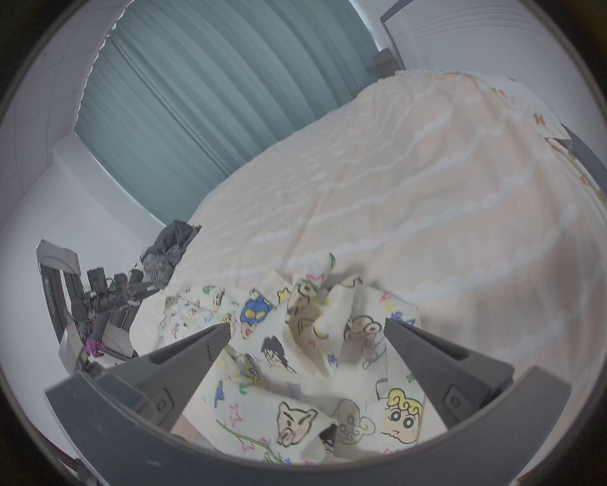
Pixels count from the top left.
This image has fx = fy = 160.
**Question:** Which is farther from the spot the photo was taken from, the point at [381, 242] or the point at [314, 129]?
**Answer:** point at [314, 129]

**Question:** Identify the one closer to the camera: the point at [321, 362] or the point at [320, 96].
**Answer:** point at [321, 362]

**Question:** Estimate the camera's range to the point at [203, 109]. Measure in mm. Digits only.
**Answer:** 1073

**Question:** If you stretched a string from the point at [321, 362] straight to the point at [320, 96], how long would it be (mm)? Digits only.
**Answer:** 1594

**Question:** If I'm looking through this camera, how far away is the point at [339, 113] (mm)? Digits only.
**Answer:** 731

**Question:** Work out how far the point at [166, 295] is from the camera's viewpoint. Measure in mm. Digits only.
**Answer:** 538

